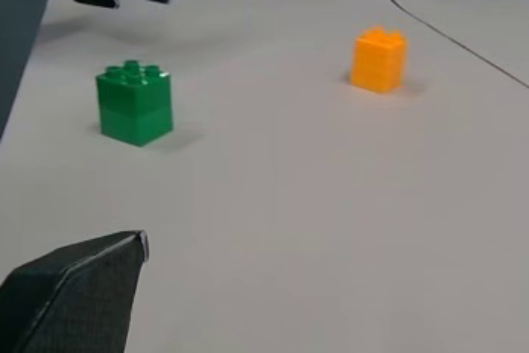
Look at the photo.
Toward which side of the image, left or right, must the orange-yellow cube at pixel [379, 50] move to be horizontally centred?
a: left
b: right
a: left
Does the orange-yellow cube at pixel [379, 50] have a width larger than 3 inches?
a: Yes
b: No
b: No
